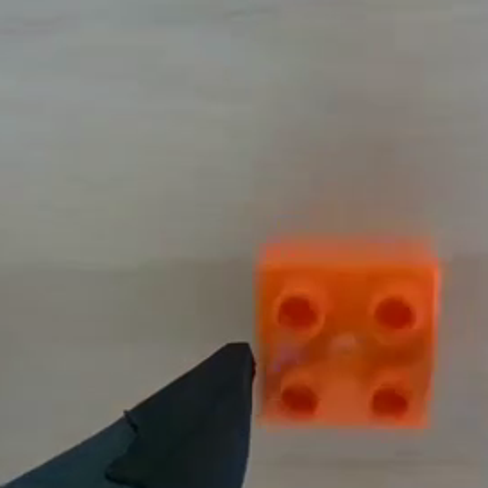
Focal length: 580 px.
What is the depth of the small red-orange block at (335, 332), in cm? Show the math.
Actual size ≈ 3.2 cm
Edges: (258, 330), (434, 336)
Size in pixels = √((434 − 258)² + (336 − 330)²) = 176 px
Depth = focal length × actual size / size in pixels = 580 × 3.2 / 176 = 10.5 cm
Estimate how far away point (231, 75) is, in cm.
11.2
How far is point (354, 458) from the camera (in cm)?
13.6
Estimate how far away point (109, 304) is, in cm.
12.6
